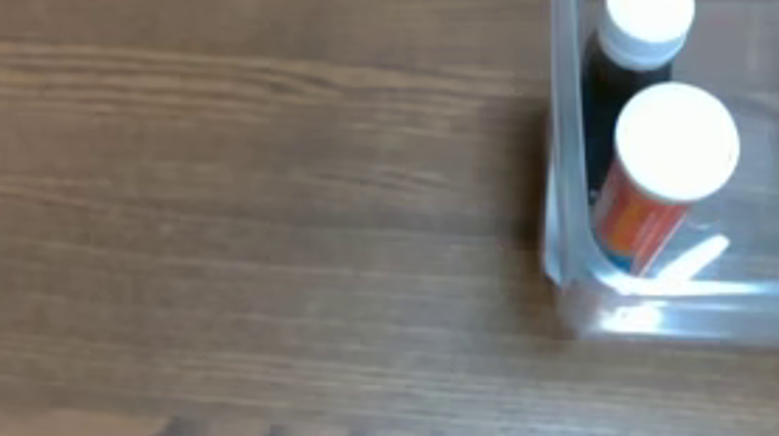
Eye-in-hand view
I'd like to know the width of the bottle @ (679,127). -> roughly 27 millimeters
